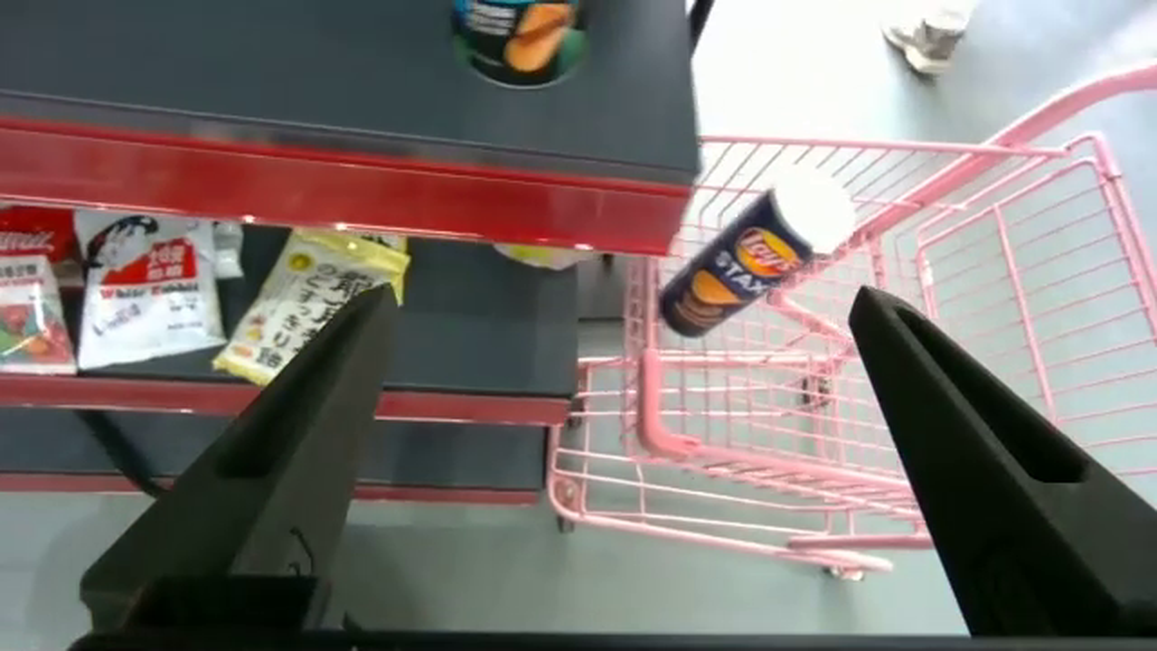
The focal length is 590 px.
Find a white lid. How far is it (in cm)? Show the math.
Location: (818, 210)
Edge pixels: (779, 171), (847, 239)
Size in pixels = √((847 − 779)² + (239 − 171)²) = 96 px
True size ≈ 7.0 cm
Distance = focal length × true size ÷ size in pixels = 590 × 7.0 ÷ 96 = 43.0 cm
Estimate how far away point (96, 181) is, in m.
0.260
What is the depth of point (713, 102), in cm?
156.5
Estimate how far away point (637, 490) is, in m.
1.120
